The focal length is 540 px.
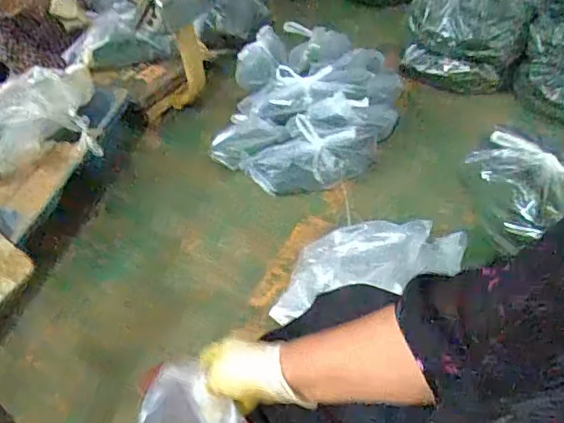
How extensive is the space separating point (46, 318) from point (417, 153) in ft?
3.40

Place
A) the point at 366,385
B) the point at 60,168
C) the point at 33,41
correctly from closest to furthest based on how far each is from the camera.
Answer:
the point at 366,385, the point at 60,168, the point at 33,41

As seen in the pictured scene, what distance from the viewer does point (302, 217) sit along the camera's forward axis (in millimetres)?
1287

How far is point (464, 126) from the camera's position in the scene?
5.283ft

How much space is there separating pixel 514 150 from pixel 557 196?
0.15 meters

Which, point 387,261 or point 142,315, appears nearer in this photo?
point 387,261

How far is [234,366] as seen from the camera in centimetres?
54.1

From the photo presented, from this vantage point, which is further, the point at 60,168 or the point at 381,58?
the point at 381,58

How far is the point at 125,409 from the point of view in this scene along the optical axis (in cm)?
101.9

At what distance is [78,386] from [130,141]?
666mm

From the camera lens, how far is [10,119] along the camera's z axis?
1.23 metres

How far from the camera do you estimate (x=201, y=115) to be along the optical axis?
1.66 meters

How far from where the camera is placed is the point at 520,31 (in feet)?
5.05

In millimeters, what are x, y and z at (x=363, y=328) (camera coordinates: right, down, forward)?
(74, 106, 479)

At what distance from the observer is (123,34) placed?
67.71 inches

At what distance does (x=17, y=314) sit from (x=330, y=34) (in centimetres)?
111.5

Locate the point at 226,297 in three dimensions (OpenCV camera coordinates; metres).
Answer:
(-0.116, 0.184, 1.146)

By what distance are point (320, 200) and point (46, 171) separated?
2.123 ft

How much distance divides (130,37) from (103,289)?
891mm

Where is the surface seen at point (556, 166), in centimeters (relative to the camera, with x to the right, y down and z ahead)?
(57.0, -9.4, 108.5)

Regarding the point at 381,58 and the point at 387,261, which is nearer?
the point at 387,261

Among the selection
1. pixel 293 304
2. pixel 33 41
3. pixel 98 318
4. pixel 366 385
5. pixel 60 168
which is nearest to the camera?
pixel 366 385

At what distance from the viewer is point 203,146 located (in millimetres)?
1655
